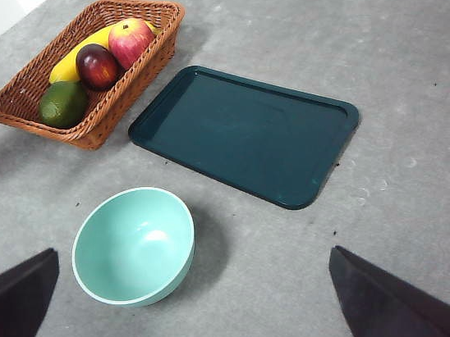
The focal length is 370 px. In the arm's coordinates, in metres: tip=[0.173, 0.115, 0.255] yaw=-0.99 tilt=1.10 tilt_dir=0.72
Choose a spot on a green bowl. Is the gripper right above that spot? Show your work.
Green bowl: at (134, 246)
Where the gripper would land: below the image
Offset right in the image: about -0.126 m
Offset up in the image: about 0.143 m
Image right, in the arm's axes = (cos(yaw), sin(yaw)) = (cos(-0.99), sin(-0.99)) = (0.549, -0.836)
Image up, in the arm's axes = (-sin(yaw), cos(yaw)) = (0.836, 0.549)
Move = offset right * image right + offset up * image up = -0.126 * (0.549, -0.836) + 0.143 * (0.836, 0.549) = (0.050, 0.184) m
Goal = tip + move = (0.173, 0.115) + (0.050, 0.184) = (0.223, 0.299) m
Length of the move = sqrt(0.050^2 + 0.184^2) = 0.191 m
Lined up (within 0.02 m)? 0.191 >= 0.02, so no
